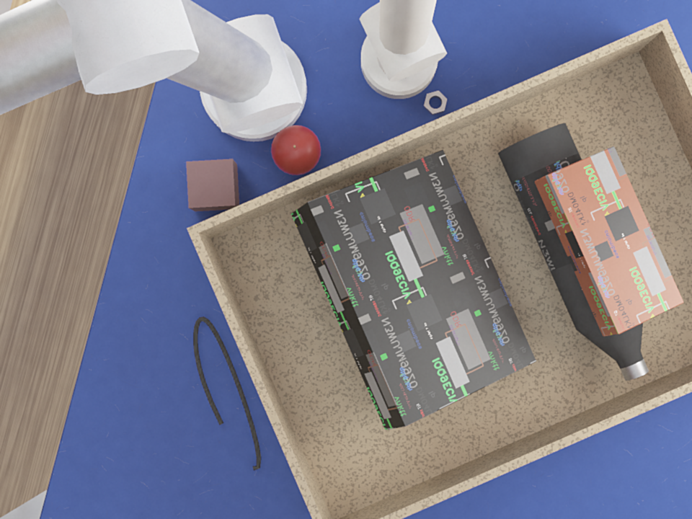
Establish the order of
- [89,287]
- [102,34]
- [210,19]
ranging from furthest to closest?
[89,287] > [210,19] > [102,34]

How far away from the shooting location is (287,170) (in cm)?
147.6

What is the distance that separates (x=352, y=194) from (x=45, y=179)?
497 mm

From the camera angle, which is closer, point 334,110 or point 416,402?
point 416,402

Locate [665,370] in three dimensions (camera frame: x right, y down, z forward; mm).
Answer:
(393, 136, 1499)

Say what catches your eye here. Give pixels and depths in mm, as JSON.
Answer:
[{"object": "block", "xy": [213, 184], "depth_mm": 1459}]

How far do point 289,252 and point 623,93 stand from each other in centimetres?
46.0

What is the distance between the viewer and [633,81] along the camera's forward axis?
1.512 meters

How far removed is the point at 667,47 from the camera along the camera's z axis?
1.402 m

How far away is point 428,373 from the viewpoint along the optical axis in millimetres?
1393

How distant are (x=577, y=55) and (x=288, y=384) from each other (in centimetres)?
54.4

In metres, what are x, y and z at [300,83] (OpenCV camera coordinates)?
(-0.056, -0.215, 1.484)

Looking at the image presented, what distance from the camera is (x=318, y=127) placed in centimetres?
151.7

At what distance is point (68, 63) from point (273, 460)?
66.3cm

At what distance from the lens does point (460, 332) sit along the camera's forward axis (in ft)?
4.656

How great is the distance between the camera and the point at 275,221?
4.954ft

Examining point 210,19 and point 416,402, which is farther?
point 416,402

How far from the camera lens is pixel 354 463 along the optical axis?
1.499 metres
